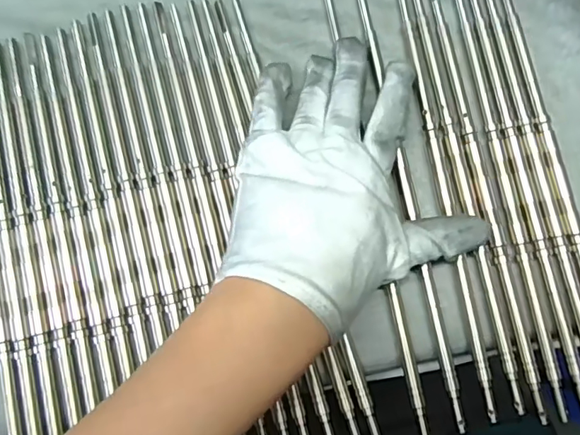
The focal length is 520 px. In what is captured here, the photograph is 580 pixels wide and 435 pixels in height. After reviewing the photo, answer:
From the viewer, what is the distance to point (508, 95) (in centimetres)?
29.4

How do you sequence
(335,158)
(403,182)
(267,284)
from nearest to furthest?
(267,284)
(335,158)
(403,182)

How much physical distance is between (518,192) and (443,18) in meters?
0.113

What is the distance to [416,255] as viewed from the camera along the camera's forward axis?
26.2cm

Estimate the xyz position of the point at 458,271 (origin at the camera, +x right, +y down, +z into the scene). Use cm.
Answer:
(9.2, 2.9, 27.9)

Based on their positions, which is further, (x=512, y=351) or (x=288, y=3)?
(x=288, y=3)

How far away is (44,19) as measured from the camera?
1.018 feet

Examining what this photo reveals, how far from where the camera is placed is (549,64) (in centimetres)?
29.9

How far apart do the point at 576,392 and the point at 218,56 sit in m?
0.269

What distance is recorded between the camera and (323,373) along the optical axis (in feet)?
0.901

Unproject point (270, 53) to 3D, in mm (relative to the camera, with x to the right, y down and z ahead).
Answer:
(-11, -98, 304)

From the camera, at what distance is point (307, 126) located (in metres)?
0.273

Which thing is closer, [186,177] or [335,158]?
[335,158]

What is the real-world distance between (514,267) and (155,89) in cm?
22.6

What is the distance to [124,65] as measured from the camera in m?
0.304

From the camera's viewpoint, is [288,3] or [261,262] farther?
[288,3]

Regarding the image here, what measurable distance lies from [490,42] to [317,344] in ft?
0.677

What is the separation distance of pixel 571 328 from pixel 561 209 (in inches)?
2.55

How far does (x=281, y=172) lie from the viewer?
251 millimetres

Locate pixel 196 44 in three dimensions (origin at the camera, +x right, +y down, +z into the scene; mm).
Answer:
(-55, -102, 305)

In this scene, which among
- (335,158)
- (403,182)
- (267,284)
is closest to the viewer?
(267,284)

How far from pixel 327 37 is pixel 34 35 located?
0.571ft

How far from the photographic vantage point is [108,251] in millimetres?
284
